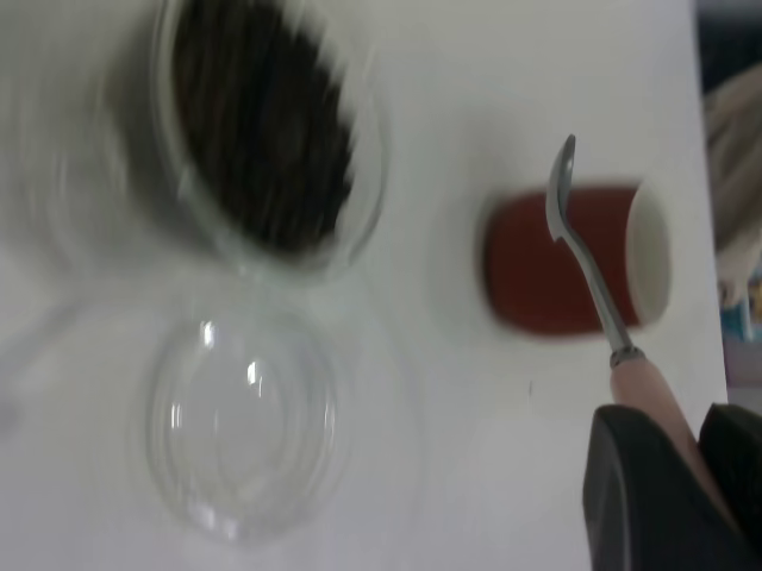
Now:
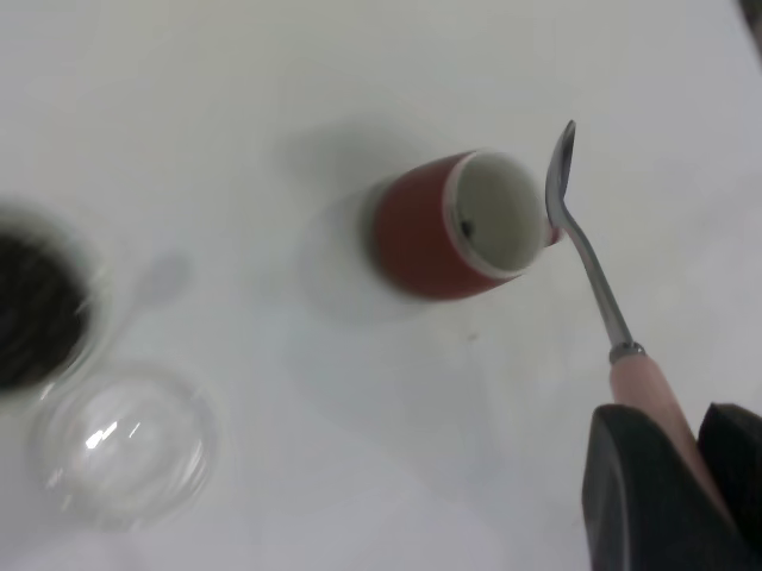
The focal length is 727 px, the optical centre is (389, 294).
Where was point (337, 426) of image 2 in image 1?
[432, 446]
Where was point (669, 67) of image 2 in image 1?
[668, 193]
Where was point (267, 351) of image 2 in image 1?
[393, 336]
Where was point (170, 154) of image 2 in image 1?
[357, 78]
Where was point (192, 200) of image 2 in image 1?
[363, 138]
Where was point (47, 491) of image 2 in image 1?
[167, 435]
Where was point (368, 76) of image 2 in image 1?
[506, 89]
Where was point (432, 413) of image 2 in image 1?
[501, 458]
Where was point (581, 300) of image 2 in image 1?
[604, 381]
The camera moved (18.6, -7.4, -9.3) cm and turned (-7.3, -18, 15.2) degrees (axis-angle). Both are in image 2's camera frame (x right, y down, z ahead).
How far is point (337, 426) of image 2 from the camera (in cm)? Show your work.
Same point in image 1: (432, 446)
Lens distortion: small
Corrected for the turn = (432, 446) rotated by (7.3, 18, -15.2) degrees = (698, 311)
Shift in x = 698 - 337 = 361 px
Pixels from centre = 698 - 389 = 309 px
Depth = (focal length * move right - pixels from centre * move ahead) / shift = (727 * 18.6 - 309 * (-9.3)) / 361 = (13522.2 - (-2873.7)) / 361 = 16395.9 / 361 = 45.4 cm
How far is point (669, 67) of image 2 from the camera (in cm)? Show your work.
Same point in image 1: (668, 193)
Lens distortion: small
Corrected for the turn = (668, 193) rotated by (7.3, 18, -15.2) degrees = (930, -55)
Shift in x = 930 - 669 = 261 px
Pixels from centre = 930 - 389 = 541 px
Depth = (focal length * move right - pixels from centre * move ahead) / shift = (727 * 18.6 - 541 * (-9.3)) / 261 = (13522.2 - (-5031.3)) / 261 = 18553.5 / 261 = 71.1 cm
